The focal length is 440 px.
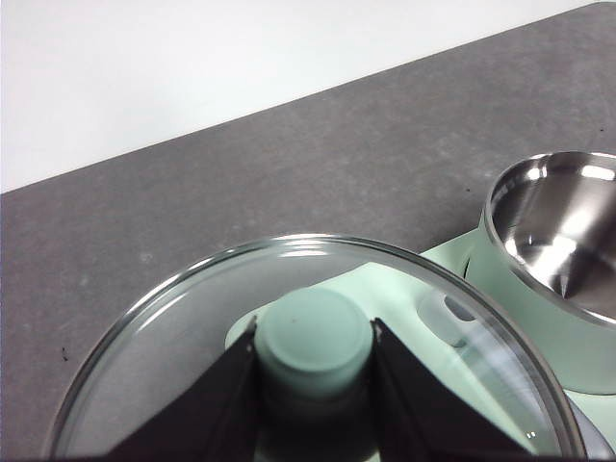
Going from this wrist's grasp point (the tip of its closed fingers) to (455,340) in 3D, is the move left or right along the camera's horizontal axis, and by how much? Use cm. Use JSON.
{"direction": "right", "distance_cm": 5.1}

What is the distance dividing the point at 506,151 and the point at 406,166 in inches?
5.23

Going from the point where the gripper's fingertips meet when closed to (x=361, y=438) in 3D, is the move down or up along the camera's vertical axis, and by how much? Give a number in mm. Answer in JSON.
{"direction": "down", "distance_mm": 20}

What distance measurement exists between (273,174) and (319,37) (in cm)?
22.4

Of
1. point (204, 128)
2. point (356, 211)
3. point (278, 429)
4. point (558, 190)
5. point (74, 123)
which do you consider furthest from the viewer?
point (204, 128)

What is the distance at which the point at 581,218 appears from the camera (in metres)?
0.357

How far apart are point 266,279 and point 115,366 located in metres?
0.061

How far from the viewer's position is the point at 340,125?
624 millimetres

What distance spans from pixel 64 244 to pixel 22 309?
0.085 metres

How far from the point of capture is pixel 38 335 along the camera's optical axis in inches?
16.36

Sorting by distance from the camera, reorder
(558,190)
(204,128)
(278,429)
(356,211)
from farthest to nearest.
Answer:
1. (204,128)
2. (356,211)
3. (558,190)
4. (278,429)

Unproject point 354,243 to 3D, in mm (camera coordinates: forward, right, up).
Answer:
(184, 17, -5)

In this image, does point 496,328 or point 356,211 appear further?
point 356,211

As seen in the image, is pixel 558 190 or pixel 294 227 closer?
pixel 558 190

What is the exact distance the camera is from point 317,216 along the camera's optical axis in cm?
50.6

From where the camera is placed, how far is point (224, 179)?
21.94 inches

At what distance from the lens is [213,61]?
576 mm

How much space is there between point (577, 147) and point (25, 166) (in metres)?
0.702

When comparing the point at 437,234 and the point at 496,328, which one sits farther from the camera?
the point at 437,234

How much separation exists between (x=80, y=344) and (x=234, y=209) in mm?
211

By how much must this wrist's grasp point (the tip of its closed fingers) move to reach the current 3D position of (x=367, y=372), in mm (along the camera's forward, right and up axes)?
(-24, 11, -2)

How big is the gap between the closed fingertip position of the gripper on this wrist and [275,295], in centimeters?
5.3

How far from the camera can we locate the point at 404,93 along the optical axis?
67.2cm

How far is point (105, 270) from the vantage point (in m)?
0.465

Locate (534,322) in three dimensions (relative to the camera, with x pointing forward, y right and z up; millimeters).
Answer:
(278, 139, -58)

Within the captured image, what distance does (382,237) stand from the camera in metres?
0.479

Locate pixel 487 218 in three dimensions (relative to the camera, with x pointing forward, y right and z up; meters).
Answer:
(0.301, 0.118, 0.009)
